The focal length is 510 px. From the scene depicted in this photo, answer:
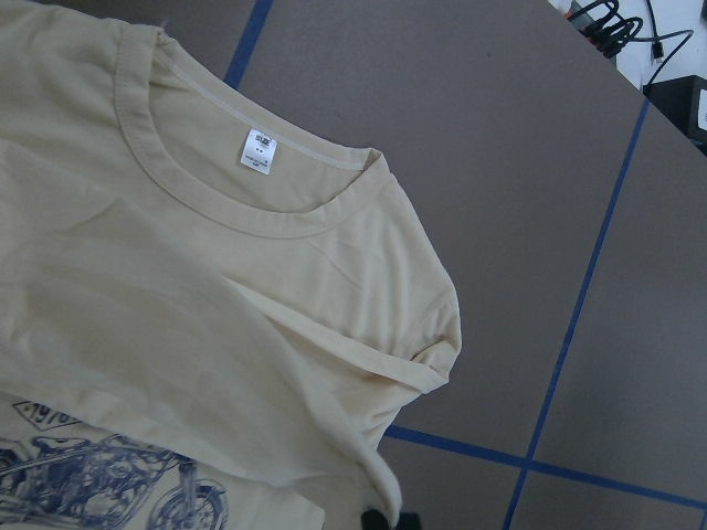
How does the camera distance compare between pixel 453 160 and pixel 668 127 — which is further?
pixel 668 127

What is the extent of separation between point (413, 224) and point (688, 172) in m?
0.411

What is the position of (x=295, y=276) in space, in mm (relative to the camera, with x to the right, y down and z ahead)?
(-42, 6, 365)

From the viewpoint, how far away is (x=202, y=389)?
8.90 inches

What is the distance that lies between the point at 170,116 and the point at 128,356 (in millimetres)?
148

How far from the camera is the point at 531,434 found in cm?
50.9

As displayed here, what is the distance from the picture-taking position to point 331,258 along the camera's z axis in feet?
1.240

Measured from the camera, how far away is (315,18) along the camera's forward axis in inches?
13.96

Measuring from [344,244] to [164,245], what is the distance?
16.0 cm

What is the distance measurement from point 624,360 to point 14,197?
23.17 inches

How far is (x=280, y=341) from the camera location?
19.9 centimetres

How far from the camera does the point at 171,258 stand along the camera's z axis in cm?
24.0

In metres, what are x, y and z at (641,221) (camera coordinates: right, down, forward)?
(0.317, -0.052, 0.567)

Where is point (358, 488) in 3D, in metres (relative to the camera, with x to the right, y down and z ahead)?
(0.002, 0.077, 0.180)

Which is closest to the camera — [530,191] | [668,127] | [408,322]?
[408,322]

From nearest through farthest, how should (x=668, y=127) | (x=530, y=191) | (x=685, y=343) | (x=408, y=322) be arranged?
(x=408, y=322), (x=530, y=191), (x=668, y=127), (x=685, y=343)

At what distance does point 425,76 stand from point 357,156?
9.1 cm

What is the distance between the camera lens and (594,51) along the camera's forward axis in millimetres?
503

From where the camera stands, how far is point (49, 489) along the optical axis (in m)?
0.297

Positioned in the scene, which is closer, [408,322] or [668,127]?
[408,322]

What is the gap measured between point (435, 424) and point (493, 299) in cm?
12.2

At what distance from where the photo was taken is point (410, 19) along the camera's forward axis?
393 mm
